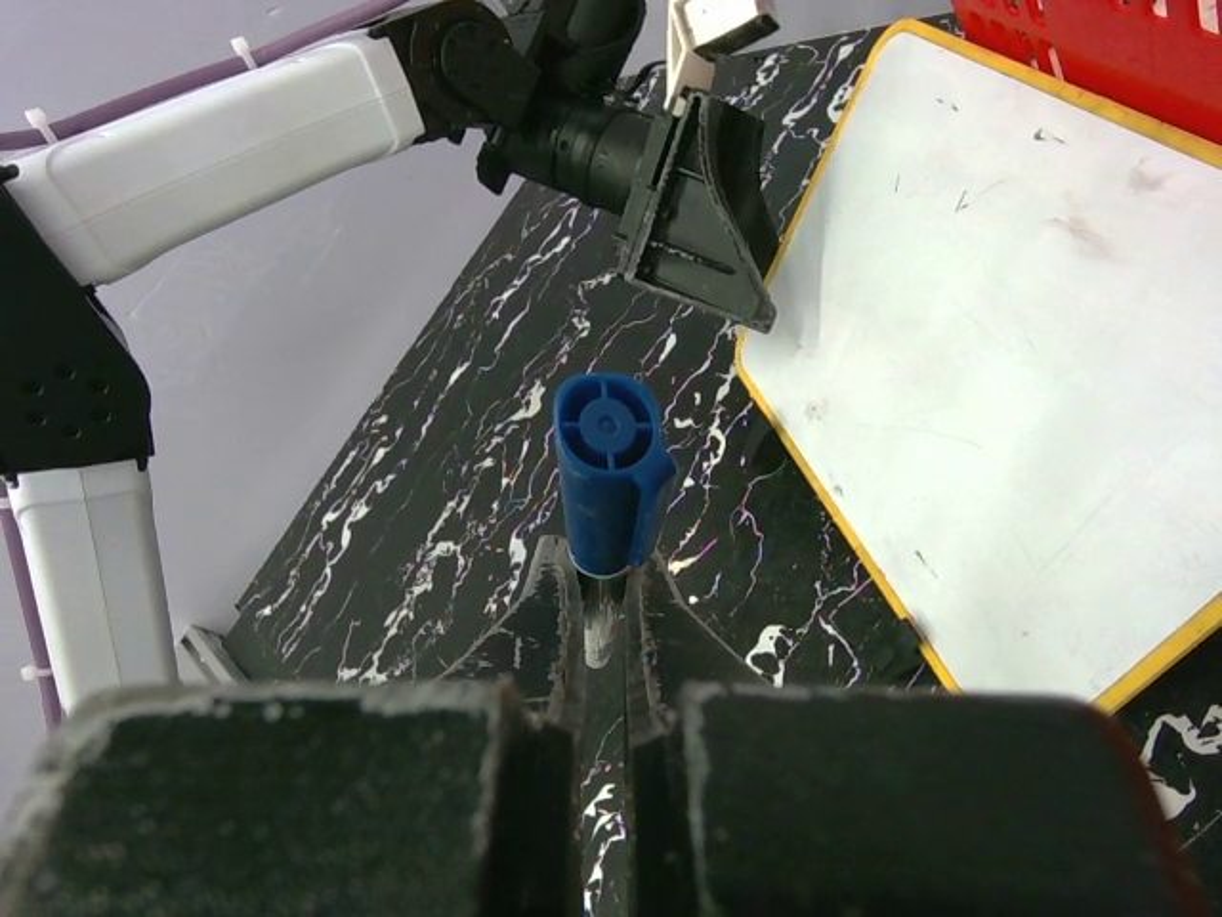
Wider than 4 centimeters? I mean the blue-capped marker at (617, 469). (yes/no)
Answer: No.
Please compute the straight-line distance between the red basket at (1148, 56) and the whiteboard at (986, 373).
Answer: 12.0 centimeters.
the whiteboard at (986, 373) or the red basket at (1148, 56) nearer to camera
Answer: The red basket.
